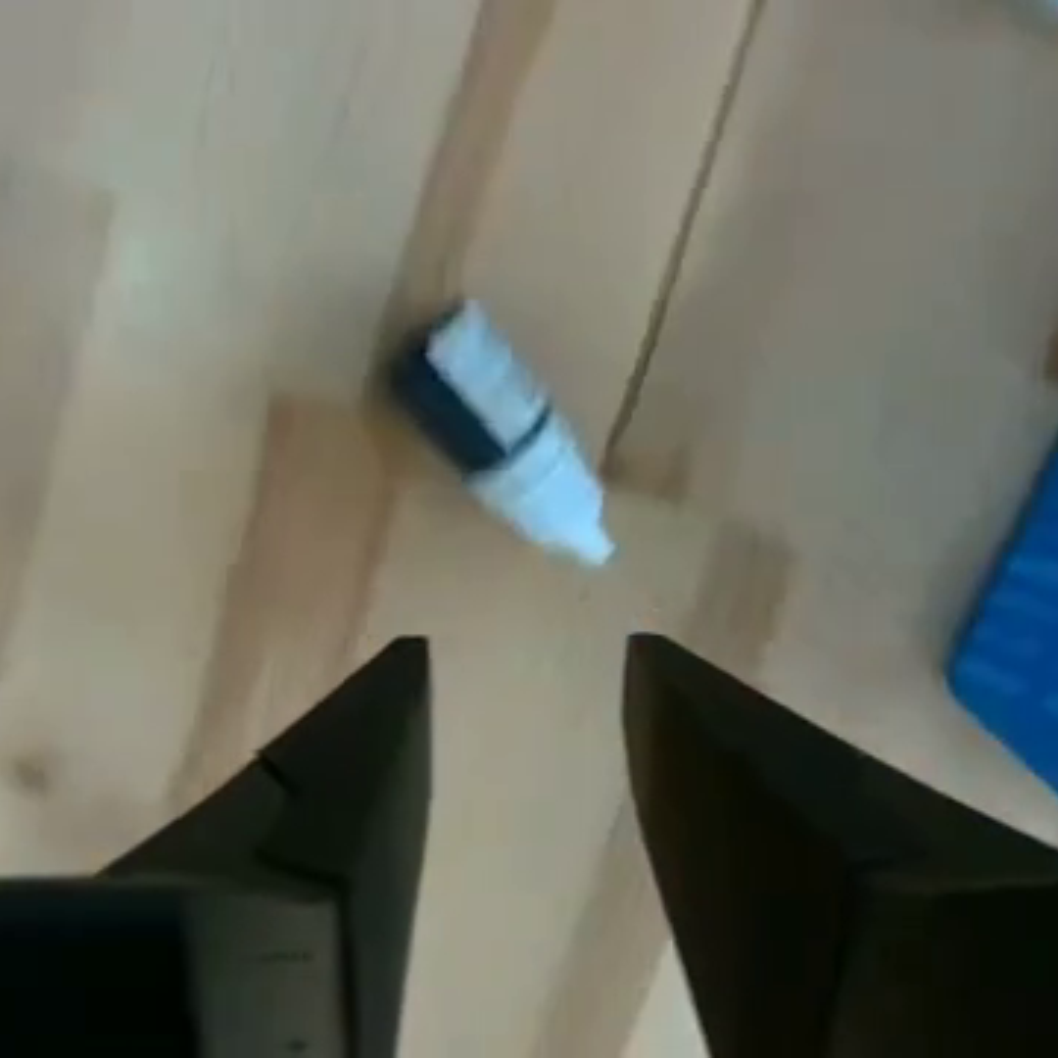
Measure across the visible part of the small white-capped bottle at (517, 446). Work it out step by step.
Physical size: about 1.7 cm
Edges: (469, 482), (556, 417)
Apparent size = sqrt((556 - 469)^2 + (482 - 417)^2) = 109 px
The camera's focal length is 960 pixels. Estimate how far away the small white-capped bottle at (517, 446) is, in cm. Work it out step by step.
Distance = focal length * physical size / apparent size = 960 * 1.7 / 109 = 15.0 cm
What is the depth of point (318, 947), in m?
0.06
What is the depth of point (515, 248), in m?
0.16
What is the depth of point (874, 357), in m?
0.17
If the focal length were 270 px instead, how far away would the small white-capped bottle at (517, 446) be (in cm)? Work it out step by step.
Distance = focal length * physical size / apparent size = 270 * 1.7 / 109 = 4.2 cm
